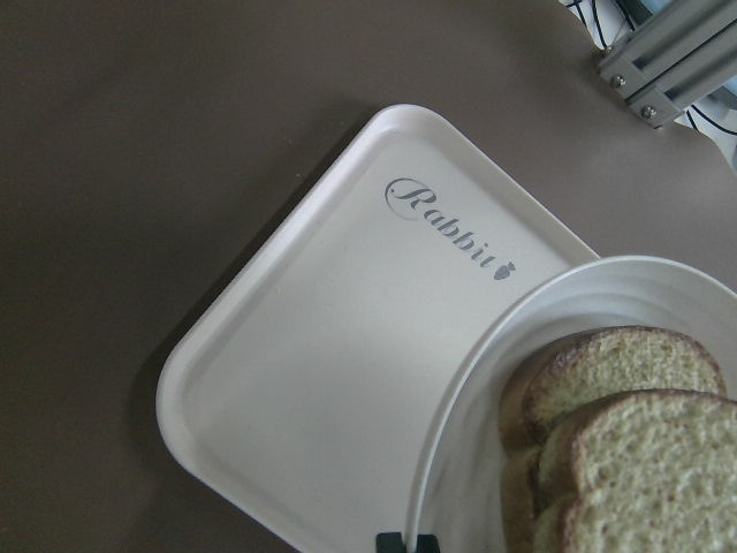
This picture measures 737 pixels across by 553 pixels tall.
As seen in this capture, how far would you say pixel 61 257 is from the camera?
0.195 m

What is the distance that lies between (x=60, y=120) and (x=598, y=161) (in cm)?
29.8

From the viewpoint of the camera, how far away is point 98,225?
20.4 centimetres

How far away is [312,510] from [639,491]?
0.116m

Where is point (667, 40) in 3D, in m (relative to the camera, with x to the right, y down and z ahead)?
(0.188, -0.150, 0.336)

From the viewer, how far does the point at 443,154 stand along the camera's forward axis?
28.8 cm

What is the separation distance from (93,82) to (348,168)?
11.4 centimetres

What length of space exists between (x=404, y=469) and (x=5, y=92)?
21.6cm

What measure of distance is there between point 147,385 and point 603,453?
151mm

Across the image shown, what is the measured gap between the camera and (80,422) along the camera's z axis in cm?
18.0

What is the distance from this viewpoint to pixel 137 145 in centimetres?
22.1

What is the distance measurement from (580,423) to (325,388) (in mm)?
106

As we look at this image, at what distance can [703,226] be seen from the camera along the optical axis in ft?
1.197

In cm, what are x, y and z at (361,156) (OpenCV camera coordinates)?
(-0.4, -6.1, 26.5)

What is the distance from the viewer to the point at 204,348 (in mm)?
205

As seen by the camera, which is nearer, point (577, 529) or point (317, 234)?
point (577, 529)

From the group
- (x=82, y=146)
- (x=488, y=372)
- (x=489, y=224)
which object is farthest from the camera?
(x=489, y=224)

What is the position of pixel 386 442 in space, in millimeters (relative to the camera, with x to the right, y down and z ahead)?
(7, 67, 221)

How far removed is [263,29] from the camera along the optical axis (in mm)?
267

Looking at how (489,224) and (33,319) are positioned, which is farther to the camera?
(489,224)

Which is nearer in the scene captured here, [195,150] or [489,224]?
[195,150]

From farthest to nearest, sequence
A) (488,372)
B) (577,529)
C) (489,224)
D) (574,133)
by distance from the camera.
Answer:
(574,133) → (489,224) → (488,372) → (577,529)

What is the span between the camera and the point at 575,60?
1.208ft
